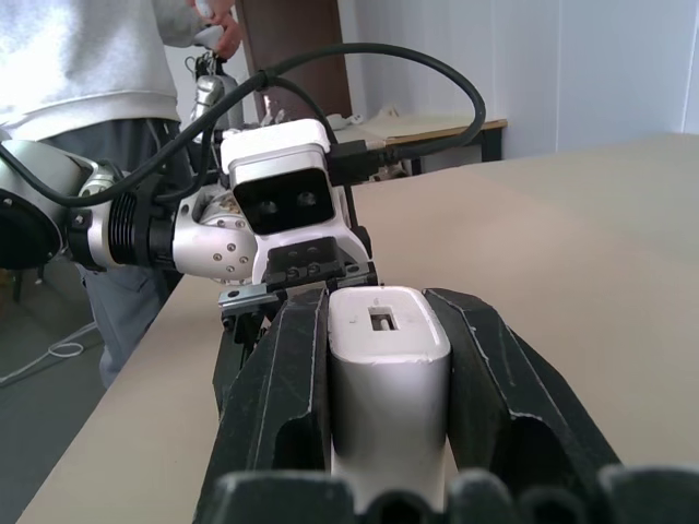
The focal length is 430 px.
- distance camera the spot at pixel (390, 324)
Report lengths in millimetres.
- 85 millimetres
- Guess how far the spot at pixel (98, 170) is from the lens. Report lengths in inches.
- 11.6 inches
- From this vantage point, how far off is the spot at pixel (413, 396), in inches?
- 2.9 inches
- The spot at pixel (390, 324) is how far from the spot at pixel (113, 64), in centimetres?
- 93.0 centimetres
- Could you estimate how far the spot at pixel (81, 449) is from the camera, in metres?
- 0.222 metres
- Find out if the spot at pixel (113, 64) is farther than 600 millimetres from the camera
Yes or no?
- yes
